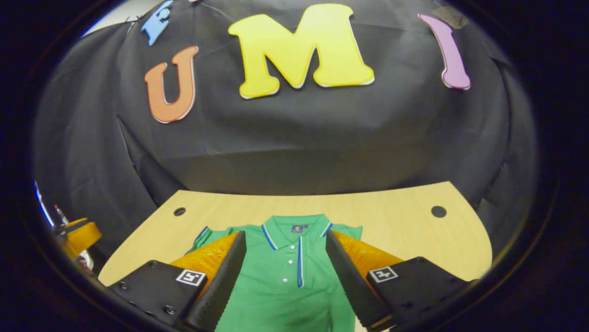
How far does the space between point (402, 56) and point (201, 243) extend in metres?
0.753

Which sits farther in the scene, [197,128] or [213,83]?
[197,128]

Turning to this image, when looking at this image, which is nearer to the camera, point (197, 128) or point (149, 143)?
point (197, 128)

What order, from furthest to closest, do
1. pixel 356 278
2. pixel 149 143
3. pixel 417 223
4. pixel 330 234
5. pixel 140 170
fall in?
pixel 140 170
pixel 149 143
pixel 417 223
pixel 330 234
pixel 356 278

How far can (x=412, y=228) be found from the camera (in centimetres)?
32.8

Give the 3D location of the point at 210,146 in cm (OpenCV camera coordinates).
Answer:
(-26.0, -6.7, 48.1)

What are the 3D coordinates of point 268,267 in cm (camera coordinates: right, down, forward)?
(-5.0, 24.2, 29.5)

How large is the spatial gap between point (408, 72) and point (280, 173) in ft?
1.608

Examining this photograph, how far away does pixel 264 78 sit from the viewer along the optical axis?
0.377 m

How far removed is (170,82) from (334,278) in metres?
0.772

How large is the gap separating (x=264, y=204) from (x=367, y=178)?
0.325 meters

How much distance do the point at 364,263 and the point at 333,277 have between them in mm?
239

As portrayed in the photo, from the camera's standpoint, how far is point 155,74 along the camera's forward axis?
0.382 m

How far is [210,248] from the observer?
4.23 inches

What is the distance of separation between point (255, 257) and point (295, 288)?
0.126m

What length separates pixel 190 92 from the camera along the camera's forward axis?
16.12 inches

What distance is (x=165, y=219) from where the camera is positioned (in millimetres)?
438

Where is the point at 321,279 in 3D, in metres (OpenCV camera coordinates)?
(0.057, 0.245, 0.253)

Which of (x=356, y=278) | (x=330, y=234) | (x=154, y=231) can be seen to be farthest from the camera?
(x=154, y=231)

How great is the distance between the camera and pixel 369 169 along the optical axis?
1.495 feet

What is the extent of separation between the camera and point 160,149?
513 mm

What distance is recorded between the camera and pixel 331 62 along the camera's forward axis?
0.332 metres

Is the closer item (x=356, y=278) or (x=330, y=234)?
(x=356, y=278)
